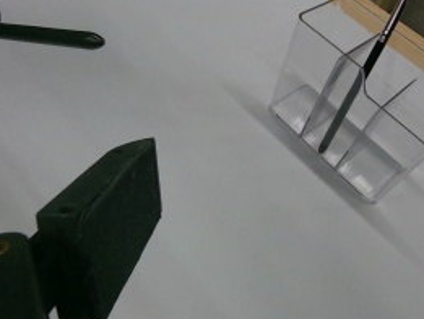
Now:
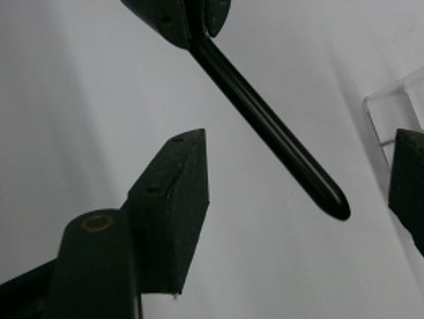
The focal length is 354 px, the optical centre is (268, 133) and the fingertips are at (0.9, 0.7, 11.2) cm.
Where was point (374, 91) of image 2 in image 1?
[272, 95]
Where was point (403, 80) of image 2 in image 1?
[287, 68]
